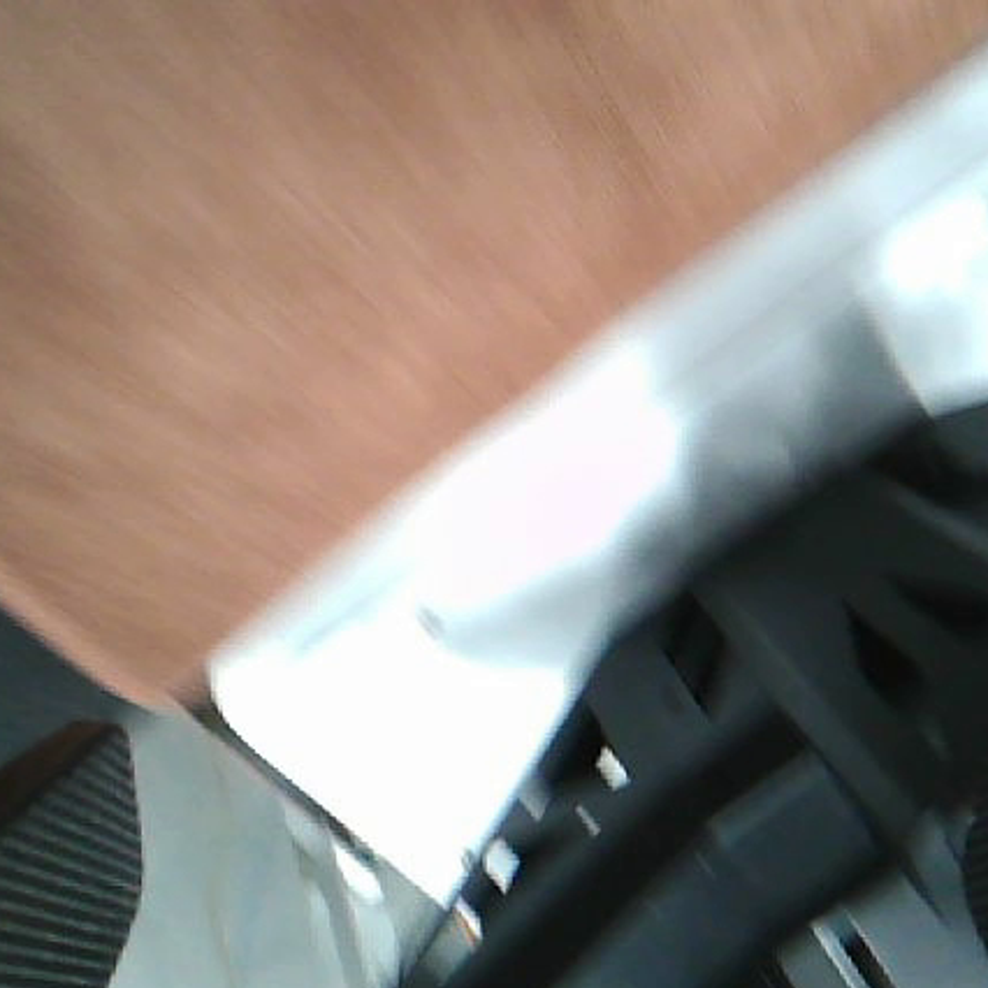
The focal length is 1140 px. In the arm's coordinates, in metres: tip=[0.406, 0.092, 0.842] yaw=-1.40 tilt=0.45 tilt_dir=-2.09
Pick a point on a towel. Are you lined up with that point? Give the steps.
Towel: pixel (284, 277)
Going straight down, the gripper lands at: (347, 349)
Offset right in the image ≈ -0.009 m
Offset up in the image ≈ 0.015 m
Image right, in the arm's axes = (cos(yaw), sin(yaw)) = (cos(-1.40), sin(-1.40)) = (0.170, -0.985)
Image up, in the arm's axes = (-sin(yaw), cos(yaw)) = (0.985, 0.170)
Move = offset right * image right + offset up * image up = -0.009 * (0.170, -0.985) + 0.015 * (0.985, 0.170) = (0.013, 0.011) m
Goal = tip + move = (0.406, 0.092) + (0.013, 0.011) = (0.419, 0.103) m
Length of the move = sqrt(0.013^2 + 0.011^2) = 0.017 m
Lined up (within 0.02 m)? 0.017 < 0.02, so yes
